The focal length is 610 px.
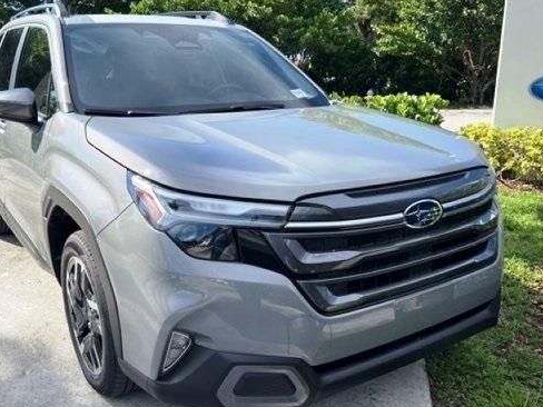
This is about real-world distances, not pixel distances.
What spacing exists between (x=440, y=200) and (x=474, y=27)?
20.9 metres

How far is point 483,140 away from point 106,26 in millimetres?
4774

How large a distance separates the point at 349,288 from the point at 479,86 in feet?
73.8

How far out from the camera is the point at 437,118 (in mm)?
7594

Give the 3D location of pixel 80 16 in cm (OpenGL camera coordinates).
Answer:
(-115, 113, -362)

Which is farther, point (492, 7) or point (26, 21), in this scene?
point (492, 7)

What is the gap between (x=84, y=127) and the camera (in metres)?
2.70

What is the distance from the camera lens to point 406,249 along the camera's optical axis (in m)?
2.27

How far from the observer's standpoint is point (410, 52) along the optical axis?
23107 millimetres

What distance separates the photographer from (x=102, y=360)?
2.64 metres

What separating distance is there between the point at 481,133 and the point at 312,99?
13.3ft

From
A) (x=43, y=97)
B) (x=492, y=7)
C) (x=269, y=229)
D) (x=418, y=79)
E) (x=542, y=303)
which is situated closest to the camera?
(x=269, y=229)

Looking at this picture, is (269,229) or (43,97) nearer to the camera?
(269,229)

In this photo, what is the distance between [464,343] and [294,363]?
153 centimetres

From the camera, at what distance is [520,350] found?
10.8 ft

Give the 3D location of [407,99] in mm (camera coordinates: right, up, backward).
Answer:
(1718, 1314, -7741)

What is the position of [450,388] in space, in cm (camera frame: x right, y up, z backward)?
(86, -89, -295)

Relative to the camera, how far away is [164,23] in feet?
12.4

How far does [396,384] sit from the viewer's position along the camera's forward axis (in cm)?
296

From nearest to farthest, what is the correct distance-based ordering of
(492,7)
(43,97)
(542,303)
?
(43,97)
(542,303)
(492,7)

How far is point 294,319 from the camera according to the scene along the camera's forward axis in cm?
210

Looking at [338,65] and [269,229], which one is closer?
[269,229]

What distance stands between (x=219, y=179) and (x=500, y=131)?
5541 millimetres
